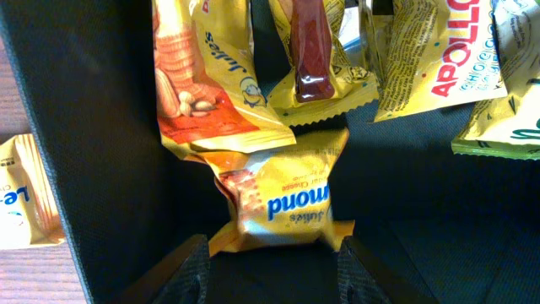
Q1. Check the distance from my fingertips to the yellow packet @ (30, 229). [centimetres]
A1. 13.5 cm

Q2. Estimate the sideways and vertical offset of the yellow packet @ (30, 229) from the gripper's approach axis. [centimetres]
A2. left 12.6 cm; down 2.7 cm

